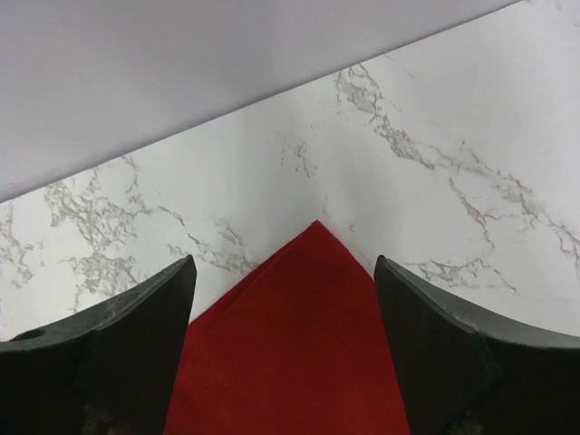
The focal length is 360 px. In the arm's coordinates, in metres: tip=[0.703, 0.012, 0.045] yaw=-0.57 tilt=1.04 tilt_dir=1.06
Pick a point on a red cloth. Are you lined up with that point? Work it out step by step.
Red cloth: at (286, 357)
Spot straight below the gripper: (288, 269)
Gap right in the image ~ -0.001 m
Gap up in the image ~ -0.041 m
Image right, in the arm's axes = (cos(yaw), sin(yaw)) = (cos(-0.57), sin(-0.57)) = (0.842, -0.540)
Image up, in the arm's axes = (-sin(yaw), cos(yaw)) = (0.540, 0.842)
Move = gap right * image right + gap up * image up = -0.001 * (0.842, -0.540) + (-0.041) * (0.540, 0.842) = (-0.023, -0.034) m
Goal = tip + move = (0.703, 0.012) + (-0.023, -0.034) = (0.680, -0.022) m
Distance to move = sqrt((-0.023)**2 + (-0.034)**2) = 0.041 m
Lined up (within 0.02 m)? 0.041 >= 0.02, so no
